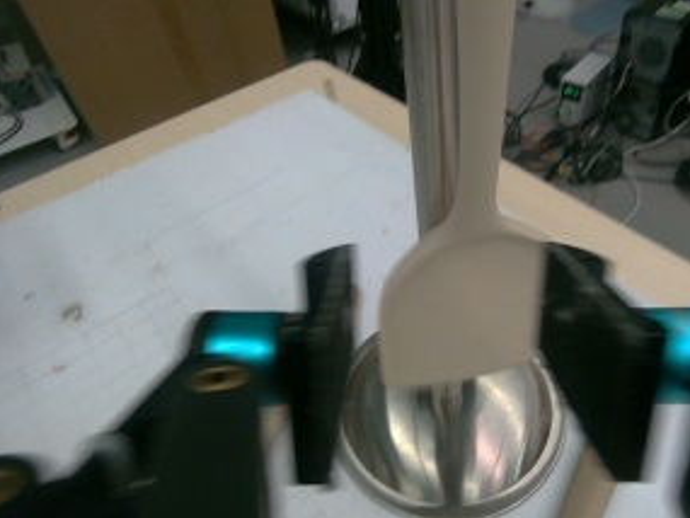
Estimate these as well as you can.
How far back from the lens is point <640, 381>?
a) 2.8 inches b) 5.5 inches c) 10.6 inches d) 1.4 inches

a)

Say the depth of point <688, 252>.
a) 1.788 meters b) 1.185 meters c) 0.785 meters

b)

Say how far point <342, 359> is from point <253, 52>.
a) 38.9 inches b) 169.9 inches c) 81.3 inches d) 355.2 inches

c)

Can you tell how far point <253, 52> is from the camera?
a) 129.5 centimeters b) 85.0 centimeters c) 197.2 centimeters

c)

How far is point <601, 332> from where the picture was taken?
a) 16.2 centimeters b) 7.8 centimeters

b)

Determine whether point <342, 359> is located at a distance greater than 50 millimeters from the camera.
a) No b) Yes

b)

